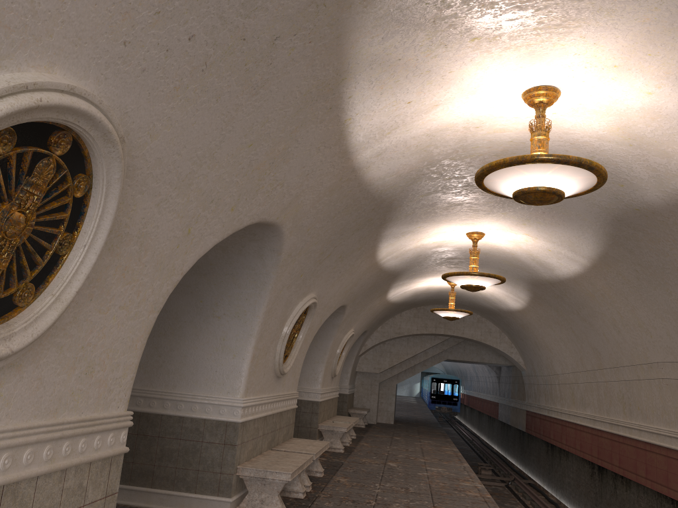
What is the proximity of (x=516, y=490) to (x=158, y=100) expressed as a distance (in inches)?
611

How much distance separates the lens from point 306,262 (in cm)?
690

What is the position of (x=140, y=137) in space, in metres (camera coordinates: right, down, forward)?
(-0.98, -0.57, 2.90)

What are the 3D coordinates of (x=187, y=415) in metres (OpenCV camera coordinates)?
(-1.67, 1.78, 6.45)

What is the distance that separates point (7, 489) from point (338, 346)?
10914mm

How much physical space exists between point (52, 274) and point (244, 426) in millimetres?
4279

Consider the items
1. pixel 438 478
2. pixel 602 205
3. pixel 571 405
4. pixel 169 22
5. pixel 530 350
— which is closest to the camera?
pixel 169 22

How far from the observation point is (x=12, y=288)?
250 cm

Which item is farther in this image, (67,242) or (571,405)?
(571,405)

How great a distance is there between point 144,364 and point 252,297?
1510mm

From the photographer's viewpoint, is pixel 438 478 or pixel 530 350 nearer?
pixel 438 478

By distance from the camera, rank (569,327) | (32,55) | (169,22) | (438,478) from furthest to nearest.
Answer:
(569,327)
(438,478)
(169,22)
(32,55)

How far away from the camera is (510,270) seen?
457 inches

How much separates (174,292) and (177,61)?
4.10 m

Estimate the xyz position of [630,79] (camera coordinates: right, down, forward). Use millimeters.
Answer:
(2198, -1320, 4424)

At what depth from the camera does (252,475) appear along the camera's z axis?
6344 millimetres

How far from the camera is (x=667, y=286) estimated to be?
7.33 m

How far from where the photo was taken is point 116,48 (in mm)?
2410

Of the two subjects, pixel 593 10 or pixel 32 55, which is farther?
pixel 593 10

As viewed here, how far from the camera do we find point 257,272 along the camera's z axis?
6175 millimetres

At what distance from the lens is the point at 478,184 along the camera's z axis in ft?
16.0

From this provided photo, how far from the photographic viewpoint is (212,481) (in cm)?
630

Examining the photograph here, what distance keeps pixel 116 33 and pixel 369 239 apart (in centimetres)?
604
